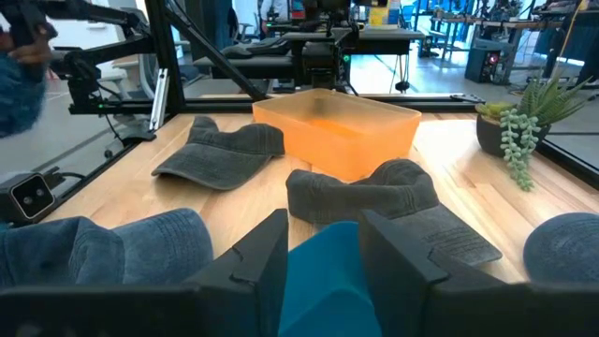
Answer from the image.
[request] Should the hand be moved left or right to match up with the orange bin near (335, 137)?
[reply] right
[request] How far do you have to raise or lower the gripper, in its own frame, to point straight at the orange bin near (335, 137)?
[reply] down: 5.2 centimetres
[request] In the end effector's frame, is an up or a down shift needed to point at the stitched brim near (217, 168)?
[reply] down
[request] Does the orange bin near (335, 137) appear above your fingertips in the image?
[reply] yes
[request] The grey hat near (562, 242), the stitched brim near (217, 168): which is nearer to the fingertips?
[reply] the grey hat
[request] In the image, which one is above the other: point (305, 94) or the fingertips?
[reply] point (305, 94)
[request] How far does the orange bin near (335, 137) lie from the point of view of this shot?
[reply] 43.2 centimetres
